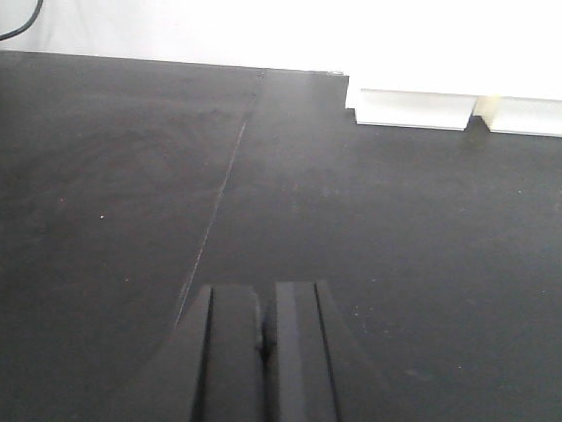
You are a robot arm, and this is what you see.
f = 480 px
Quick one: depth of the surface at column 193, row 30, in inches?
around 30.0 in
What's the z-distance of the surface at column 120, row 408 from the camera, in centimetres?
around 7.0 cm
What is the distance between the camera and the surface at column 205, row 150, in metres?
around 0.514 m
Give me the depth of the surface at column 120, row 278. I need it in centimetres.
around 34.2 cm
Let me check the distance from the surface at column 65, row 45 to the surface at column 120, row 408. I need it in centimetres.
around 83.9 cm
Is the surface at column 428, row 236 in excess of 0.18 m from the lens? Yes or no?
yes
